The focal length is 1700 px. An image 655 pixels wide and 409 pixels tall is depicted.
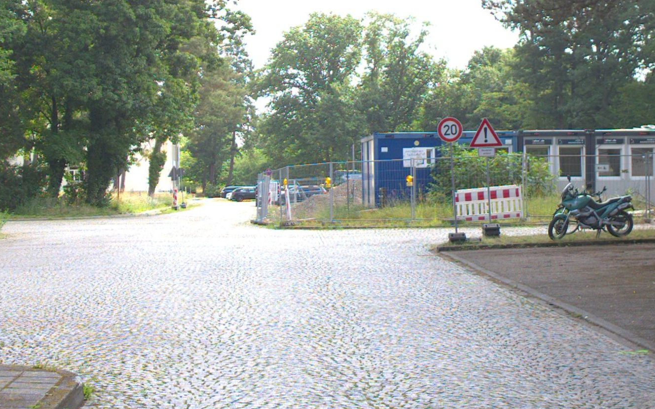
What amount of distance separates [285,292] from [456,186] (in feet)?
108

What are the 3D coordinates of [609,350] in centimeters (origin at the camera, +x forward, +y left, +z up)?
(1670, -275, -142)

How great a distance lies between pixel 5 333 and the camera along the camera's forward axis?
54.8 ft

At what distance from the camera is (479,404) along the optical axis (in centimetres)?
1239

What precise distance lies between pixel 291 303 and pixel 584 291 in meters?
5.11

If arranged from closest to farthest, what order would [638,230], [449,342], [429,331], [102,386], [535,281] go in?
[102,386] → [449,342] → [429,331] → [535,281] → [638,230]

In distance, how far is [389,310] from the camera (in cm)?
2111

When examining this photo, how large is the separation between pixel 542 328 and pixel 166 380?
6899 mm

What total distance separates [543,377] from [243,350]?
10.1 feet

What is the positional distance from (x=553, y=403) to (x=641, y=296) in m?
11.0

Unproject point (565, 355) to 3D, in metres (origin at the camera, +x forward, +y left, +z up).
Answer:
(16.25, -2.26, -1.43)

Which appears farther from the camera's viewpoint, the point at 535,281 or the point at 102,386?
the point at 535,281

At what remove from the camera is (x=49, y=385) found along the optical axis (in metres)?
11.4

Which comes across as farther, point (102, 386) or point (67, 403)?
point (102, 386)

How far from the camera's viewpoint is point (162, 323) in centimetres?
1830

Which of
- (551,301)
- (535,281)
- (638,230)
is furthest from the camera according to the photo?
(638,230)

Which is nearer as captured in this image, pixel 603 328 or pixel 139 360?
pixel 139 360

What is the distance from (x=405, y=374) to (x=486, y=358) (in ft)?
5.84

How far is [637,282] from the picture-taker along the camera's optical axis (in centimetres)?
2611

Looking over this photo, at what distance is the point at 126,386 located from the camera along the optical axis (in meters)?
12.6

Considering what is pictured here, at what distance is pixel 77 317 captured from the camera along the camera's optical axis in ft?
61.7

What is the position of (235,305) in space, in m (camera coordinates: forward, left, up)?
(21.13, 1.14, -1.25)

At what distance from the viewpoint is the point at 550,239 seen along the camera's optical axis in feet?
131
